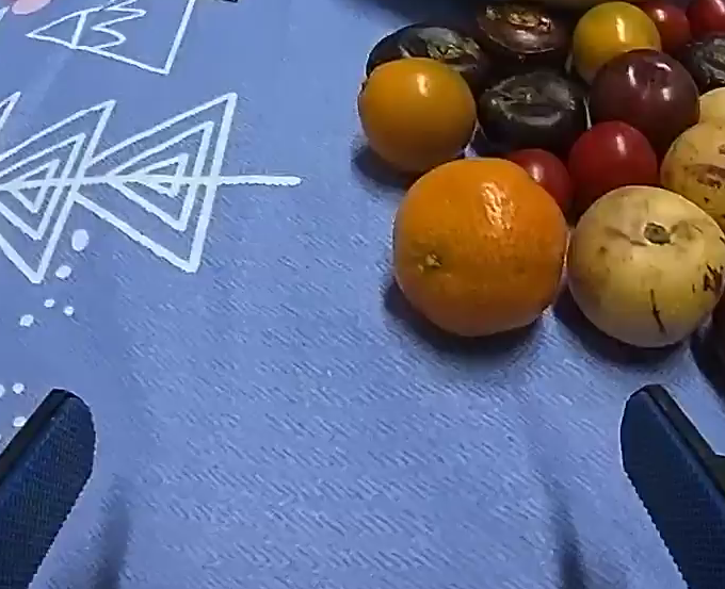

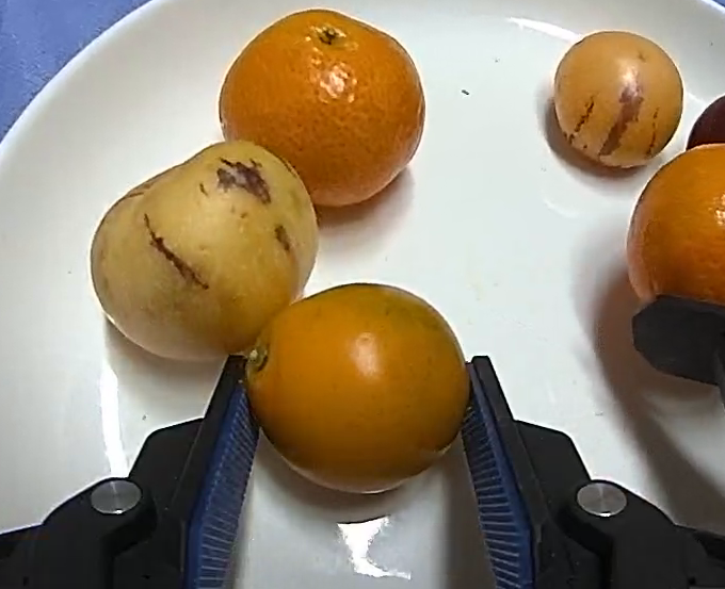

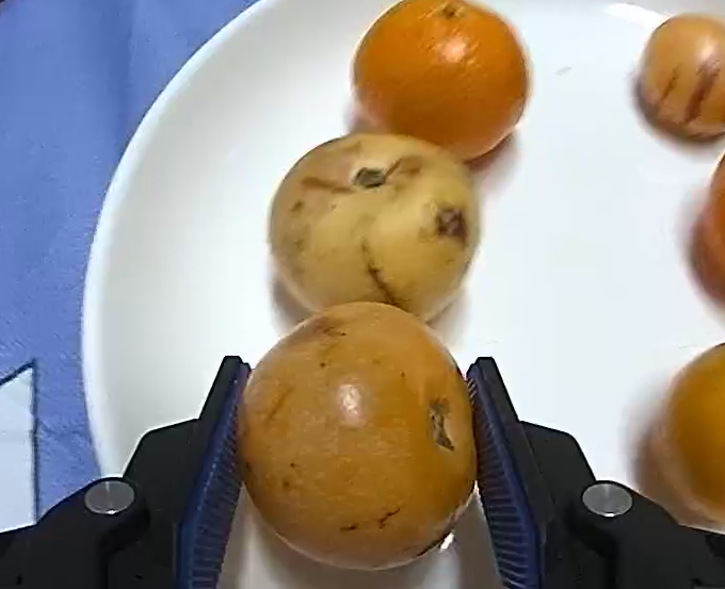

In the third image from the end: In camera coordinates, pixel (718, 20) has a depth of 24.7 centimetres.
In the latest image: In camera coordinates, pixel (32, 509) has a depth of 14.4 centimetres.
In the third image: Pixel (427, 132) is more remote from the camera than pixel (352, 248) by 3.2 centimetres.
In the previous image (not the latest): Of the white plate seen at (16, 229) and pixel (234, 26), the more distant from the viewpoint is pixel (234, 26).
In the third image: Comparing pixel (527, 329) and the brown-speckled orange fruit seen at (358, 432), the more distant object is pixel (527, 329).
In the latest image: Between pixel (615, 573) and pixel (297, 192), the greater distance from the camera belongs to pixel (297, 192).
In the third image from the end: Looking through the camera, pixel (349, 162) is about 22.7 centimetres away.
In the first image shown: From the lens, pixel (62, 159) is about 23.3 centimetres away.
